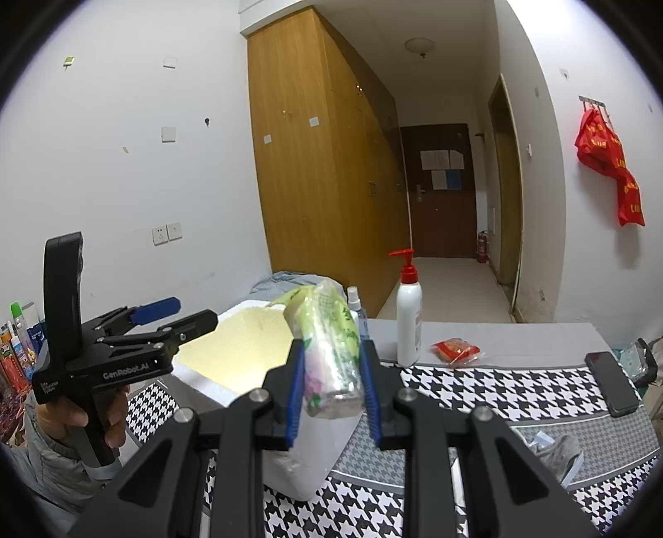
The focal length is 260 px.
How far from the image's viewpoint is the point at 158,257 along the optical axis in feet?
3.345

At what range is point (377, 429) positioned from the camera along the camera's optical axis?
70 millimetres

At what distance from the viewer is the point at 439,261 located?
348.4 cm

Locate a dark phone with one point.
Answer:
[611, 383]

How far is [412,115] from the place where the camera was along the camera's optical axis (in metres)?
3.080

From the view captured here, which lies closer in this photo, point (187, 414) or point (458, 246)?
point (187, 414)

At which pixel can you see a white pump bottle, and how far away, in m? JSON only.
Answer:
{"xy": [408, 317], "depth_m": 0.383}

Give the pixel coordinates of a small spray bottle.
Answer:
(354,304)

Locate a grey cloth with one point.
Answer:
[560, 449]

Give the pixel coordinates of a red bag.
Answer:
(611, 166)

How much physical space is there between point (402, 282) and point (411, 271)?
2.2 cm

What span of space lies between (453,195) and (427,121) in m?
1.195

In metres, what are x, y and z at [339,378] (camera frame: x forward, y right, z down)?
(0.104, 0.003, 0.042)

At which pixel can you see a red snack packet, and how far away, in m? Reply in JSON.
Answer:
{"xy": [456, 350], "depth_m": 0.393}

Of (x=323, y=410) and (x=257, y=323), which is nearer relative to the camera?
(x=323, y=410)

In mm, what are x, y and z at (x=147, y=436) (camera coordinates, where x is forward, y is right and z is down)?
(273, -303, 255)

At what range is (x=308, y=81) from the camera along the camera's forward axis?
1.219 m

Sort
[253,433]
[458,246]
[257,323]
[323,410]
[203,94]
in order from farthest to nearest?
1. [458,246]
2. [203,94]
3. [257,323]
4. [323,410]
5. [253,433]

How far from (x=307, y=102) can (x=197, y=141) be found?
700mm

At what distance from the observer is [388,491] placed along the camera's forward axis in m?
0.201

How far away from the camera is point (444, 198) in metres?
3.350

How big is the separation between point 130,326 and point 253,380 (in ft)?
0.716

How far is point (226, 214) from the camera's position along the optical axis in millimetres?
1402
